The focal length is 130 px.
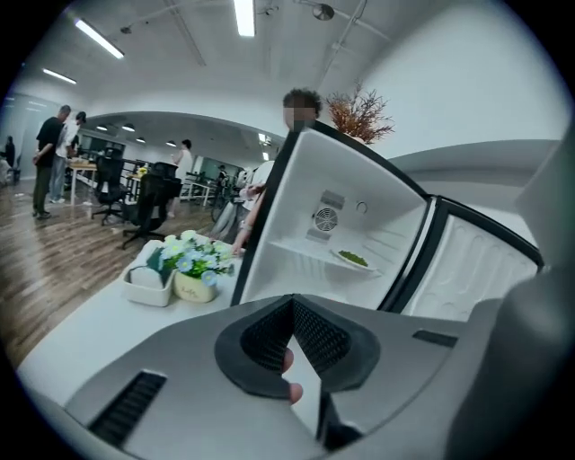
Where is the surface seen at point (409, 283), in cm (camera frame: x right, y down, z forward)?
(30.5, 13.9, 26.6)

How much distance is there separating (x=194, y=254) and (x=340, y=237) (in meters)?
0.471

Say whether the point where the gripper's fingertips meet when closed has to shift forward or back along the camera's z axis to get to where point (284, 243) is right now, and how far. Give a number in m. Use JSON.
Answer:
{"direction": "forward", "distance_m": 0.212}

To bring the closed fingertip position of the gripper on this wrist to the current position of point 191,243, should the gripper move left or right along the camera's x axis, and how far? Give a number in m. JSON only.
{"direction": "left", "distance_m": 0.256}

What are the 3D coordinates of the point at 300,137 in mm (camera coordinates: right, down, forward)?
(21, -168, 223)

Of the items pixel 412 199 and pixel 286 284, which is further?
pixel 286 284

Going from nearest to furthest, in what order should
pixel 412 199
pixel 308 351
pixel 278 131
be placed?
1. pixel 308 351
2. pixel 412 199
3. pixel 278 131

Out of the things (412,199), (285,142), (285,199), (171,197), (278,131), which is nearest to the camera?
(285,142)

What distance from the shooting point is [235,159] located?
3.453 metres

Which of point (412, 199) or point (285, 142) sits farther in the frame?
point (412, 199)

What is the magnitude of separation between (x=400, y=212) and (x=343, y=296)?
1.181ft

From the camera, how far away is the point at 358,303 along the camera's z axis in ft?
1.291

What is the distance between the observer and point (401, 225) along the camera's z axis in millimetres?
340

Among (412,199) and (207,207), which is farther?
(207,207)

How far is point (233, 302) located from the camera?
0.280 metres

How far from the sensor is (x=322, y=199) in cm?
45.8

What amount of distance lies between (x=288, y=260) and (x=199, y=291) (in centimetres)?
30.7

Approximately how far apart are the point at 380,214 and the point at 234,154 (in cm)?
409.6

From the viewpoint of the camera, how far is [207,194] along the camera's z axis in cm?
366.9

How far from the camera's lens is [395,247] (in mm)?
338

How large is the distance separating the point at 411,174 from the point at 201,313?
3.448ft

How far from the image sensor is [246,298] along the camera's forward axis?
11.36 inches

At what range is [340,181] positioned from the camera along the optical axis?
425 mm

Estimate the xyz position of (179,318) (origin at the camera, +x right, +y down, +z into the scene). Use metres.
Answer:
(-0.266, 0.217, 0.239)

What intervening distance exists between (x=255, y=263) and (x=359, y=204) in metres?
0.424

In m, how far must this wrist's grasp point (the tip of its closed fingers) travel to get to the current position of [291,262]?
0.395

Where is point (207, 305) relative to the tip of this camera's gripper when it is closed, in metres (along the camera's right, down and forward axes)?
(-0.233, 0.160, 0.204)
